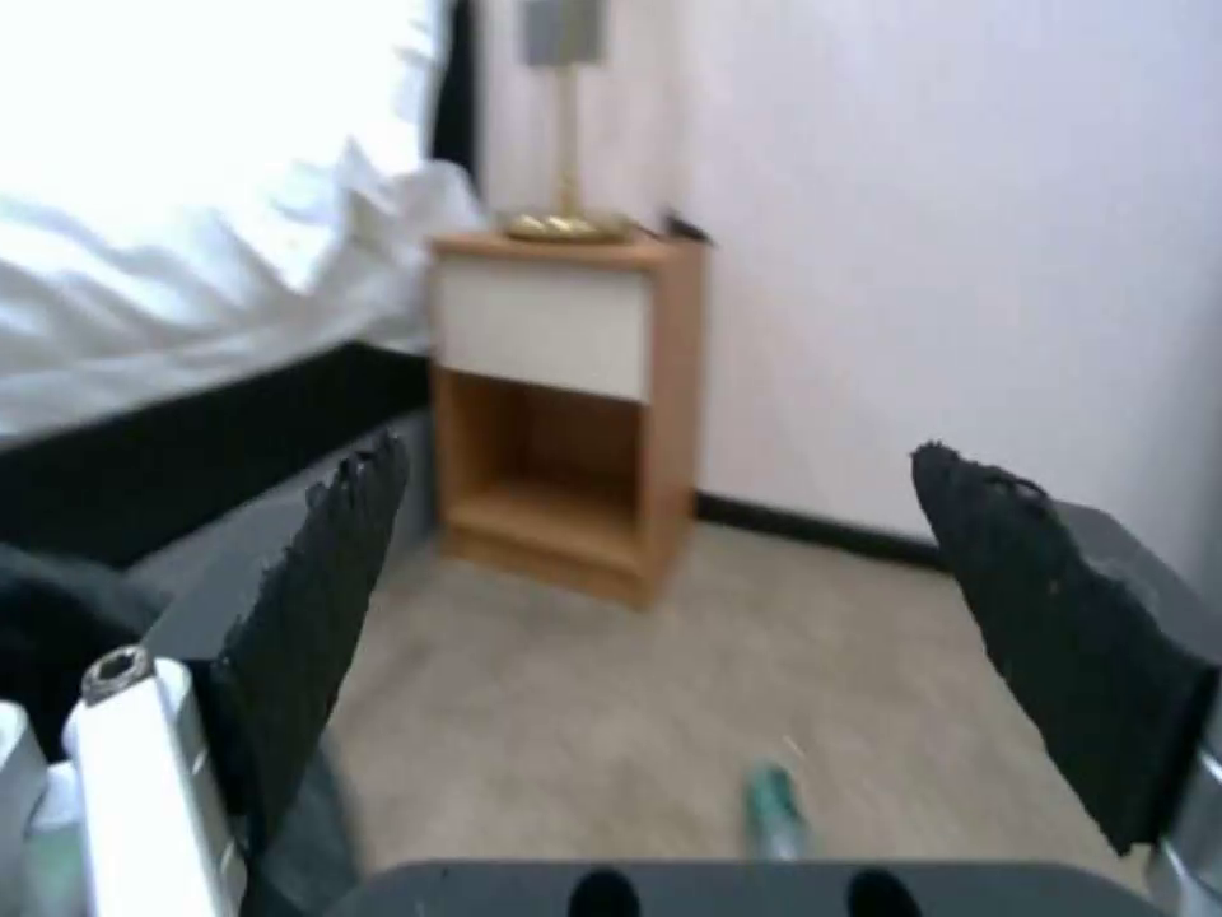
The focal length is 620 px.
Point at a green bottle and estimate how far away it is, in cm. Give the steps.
Pixel: (774, 805)
Opposite edges: (744, 813), (801, 810)
Apparent size = √((801 − 744)² + (813 − 810)²) = 57 px
True size ≈ 6.0 cm
Distance = focal length × true size ÷ apparent size = 620 × 6.0 ÷ 57 = 65.3 cm
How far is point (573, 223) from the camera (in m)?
0.98
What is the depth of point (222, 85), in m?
0.74
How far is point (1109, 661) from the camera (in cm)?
7.9
